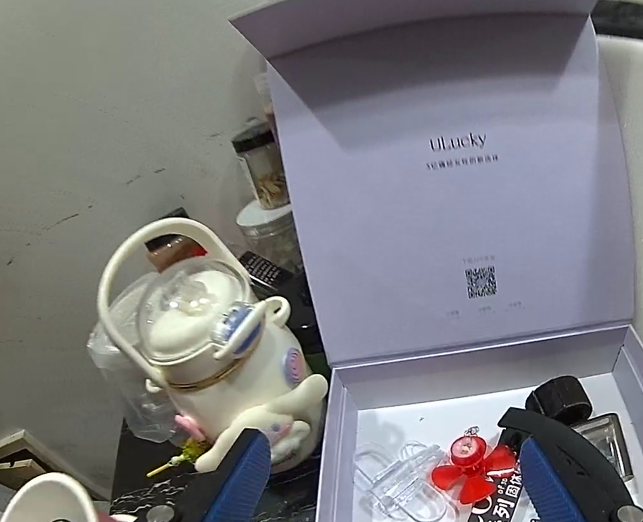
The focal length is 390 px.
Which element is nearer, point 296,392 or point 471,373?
point 296,392

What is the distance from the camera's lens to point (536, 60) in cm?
20.0

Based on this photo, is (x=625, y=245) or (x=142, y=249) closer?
(x=625, y=245)

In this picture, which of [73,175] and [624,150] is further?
[73,175]

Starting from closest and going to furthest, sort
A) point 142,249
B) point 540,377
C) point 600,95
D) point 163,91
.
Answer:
point 600,95 → point 540,377 → point 163,91 → point 142,249

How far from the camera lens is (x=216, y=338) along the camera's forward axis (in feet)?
0.659

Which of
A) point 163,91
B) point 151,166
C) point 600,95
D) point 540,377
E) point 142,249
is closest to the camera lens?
point 600,95

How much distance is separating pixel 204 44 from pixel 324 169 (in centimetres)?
23.8

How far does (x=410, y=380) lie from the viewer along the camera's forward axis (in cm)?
26.6

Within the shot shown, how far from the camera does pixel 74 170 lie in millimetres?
394

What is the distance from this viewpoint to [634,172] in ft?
0.618

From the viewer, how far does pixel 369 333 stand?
258 millimetres

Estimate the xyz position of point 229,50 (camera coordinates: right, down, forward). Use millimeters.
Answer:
(-103, -221, 360)

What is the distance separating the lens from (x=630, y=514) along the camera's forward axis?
0.165 feet

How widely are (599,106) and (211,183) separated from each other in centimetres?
38.1

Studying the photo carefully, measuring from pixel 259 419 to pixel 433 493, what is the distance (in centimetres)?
12.7

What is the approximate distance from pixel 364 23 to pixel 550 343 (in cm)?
24.7

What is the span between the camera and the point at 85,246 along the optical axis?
0.441m

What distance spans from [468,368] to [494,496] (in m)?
0.093

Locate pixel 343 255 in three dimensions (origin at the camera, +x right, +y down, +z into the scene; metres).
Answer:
(0.014, -0.004, 0.254)

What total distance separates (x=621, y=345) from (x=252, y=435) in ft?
0.866

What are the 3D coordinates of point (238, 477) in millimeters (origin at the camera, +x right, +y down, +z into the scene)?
(-23, 53, 86)

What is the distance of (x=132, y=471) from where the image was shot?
32.1cm
